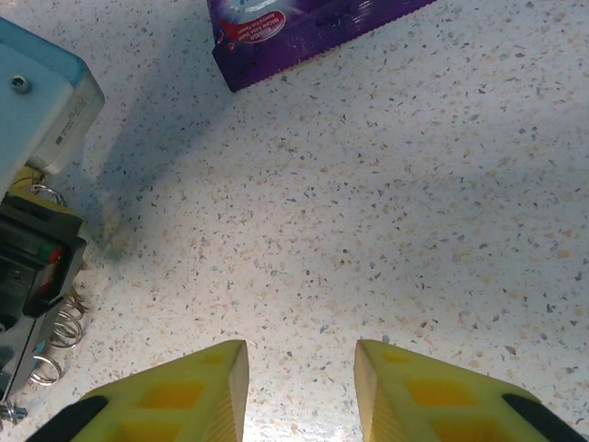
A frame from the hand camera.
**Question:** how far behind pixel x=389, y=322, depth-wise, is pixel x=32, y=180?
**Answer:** 8.1 cm

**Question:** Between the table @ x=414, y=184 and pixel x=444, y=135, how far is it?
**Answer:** 2.7 cm

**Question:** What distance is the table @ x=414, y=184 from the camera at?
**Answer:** 16.8 cm

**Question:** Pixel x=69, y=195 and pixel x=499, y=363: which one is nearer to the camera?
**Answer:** pixel x=499, y=363

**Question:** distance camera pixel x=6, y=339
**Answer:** 16.5 cm

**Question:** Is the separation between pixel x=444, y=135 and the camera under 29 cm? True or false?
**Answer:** true

